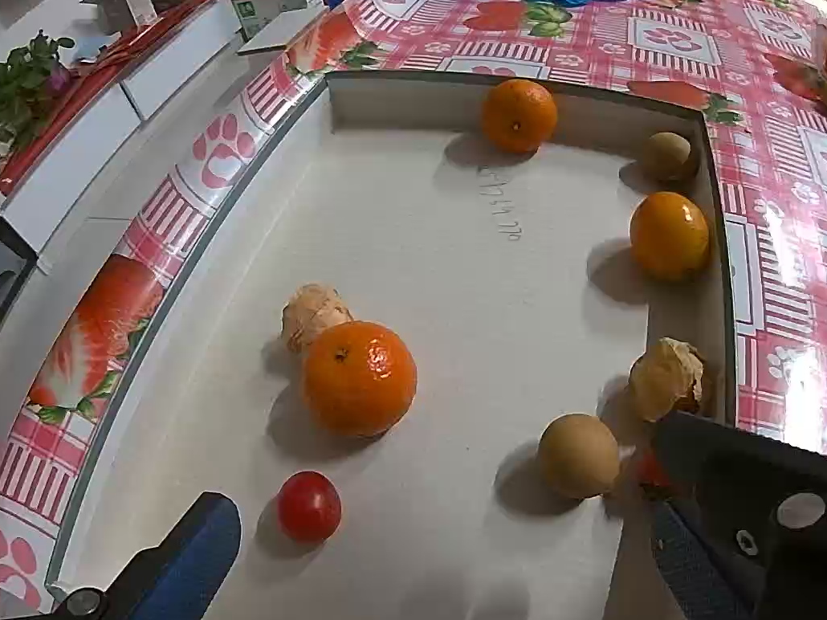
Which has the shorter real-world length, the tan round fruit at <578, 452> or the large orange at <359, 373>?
tan round fruit

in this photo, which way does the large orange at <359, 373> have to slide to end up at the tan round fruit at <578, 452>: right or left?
right

